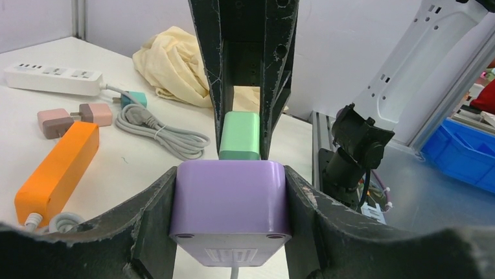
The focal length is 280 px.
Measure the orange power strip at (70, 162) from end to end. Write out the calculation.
Real size ≈ 15.3 cm
Endpoints: (21, 223), (98, 129)
Size in pixels = √((98 − 21)² + (223 − 129)²) = 122 px
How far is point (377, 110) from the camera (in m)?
0.425
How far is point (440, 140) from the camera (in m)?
0.709
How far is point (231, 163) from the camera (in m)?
0.115
